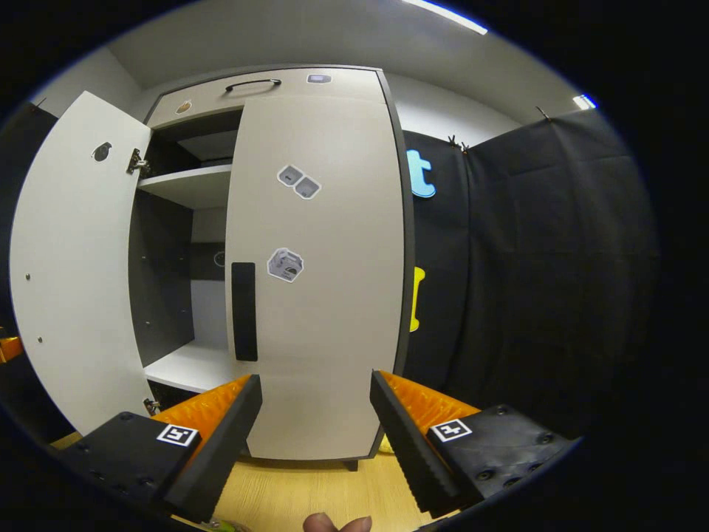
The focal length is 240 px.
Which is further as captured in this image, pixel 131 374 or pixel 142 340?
pixel 142 340

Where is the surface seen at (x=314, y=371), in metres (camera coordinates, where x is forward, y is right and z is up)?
(0.301, -0.050, -0.168)

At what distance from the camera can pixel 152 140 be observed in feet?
0.971

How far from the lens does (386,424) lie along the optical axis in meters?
0.099

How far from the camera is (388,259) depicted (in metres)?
0.322

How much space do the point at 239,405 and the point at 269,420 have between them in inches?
11.22

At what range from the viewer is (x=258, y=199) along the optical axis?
286 mm

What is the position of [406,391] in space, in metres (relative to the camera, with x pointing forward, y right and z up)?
(0.114, 0.033, -0.078)

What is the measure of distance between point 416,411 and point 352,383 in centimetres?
25.1

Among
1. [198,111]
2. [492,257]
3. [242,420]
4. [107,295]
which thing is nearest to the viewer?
[242,420]

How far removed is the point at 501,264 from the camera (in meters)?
0.931

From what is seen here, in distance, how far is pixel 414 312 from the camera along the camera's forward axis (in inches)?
40.92

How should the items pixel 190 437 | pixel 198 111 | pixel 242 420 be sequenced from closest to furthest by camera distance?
1. pixel 190 437
2. pixel 242 420
3. pixel 198 111

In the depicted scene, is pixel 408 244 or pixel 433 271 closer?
pixel 408 244

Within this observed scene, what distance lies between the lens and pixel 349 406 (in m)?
0.312

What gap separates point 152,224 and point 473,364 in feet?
4.462

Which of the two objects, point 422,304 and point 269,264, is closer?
point 269,264

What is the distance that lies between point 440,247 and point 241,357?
101.7cm

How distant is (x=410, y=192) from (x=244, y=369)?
379 millimetres

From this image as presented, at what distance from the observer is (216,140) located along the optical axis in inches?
16.93

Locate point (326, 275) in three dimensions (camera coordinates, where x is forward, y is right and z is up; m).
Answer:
(0.304, -0.036, -0.015)

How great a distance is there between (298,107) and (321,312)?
36.8cm

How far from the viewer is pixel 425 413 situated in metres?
0.089
